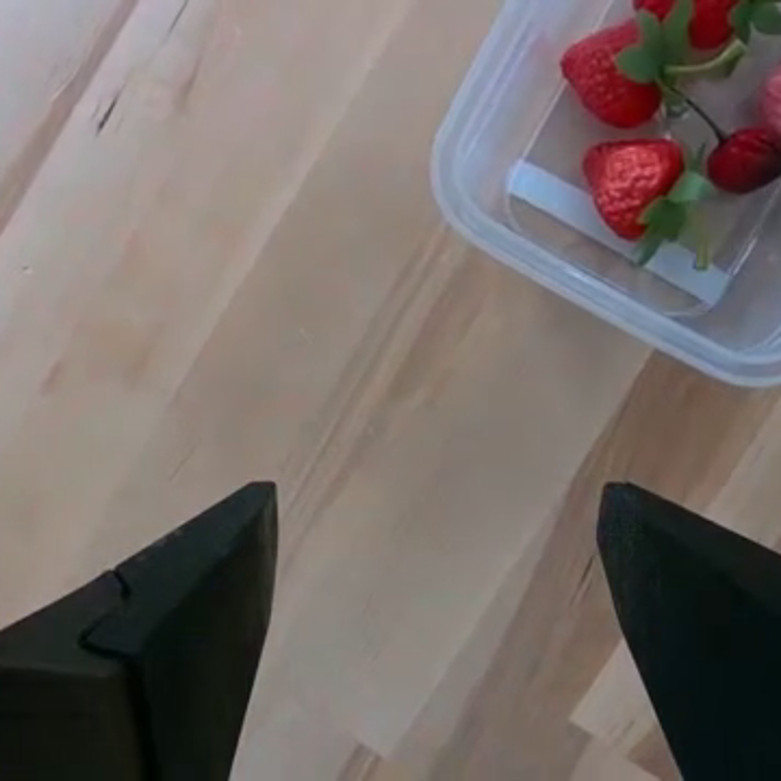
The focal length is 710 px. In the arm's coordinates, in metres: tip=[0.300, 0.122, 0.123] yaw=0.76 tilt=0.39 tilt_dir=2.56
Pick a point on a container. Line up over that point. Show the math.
Container: pixel (753, 317)
Spot straight below the gripper: (457, 465)
Offset right in the image: about 0.100 m
Offset up in the image: about 0.050 m
Image right, in the arm's axes = (cos(yaw), sin(yaw)) = (cos(0.76), sin(0.76)) = (0.725, 0.689)
Image up, in the arm's axes = (-sin(yaw), cos(yaw)) = (-0.689, 0.725)
Move = offset right * image right + offset up * image up = 0.100 * (0.725, 0.689) + 0.050 * (-0.689, 0.725) = (0.038, 0.105) m
Target = tip + move = (0.300, 0.122) + (0.038, 0.105) = (0.338, 0.227) m
Length of the move = sqrt(0.038^2 + 0.105^2) = 0.112 m
Lined up to begin with (within 0.02 m)? 0.112 >= 0.02, so no
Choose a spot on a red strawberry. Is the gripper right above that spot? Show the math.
Red strawberry: pixel (632, 170)
Spot straight below the gripper: (457, 465)
Offset right in the image: about 0.054 m
Offset up in the image: about 0.092 m
Image right, in the arm's axes = (cos(yaw), sin(yaw)) = (cos(0.76), sin(0.76)) = (0.725, 0.689)
Image up, in the arm's axes = (-sin(yaw), cos(yaw)) = (-0.689, 0.725)
Move = offset right * image right + offset up * image up = 0.054 * (0.725, 0.689) + 0.092 * (-0.689, 0.725) = (-0.024, 0.104) m
Target = tip + move = (0.300, 0.122) + (-0.024, 0.104) = (0.276, 0.226) m
Length of the move = sqrt((-0.024)^2 + 0.104^2) = 0.107 m
Lined up (within 0.02 m)? 0.107 >= 0.02, so no
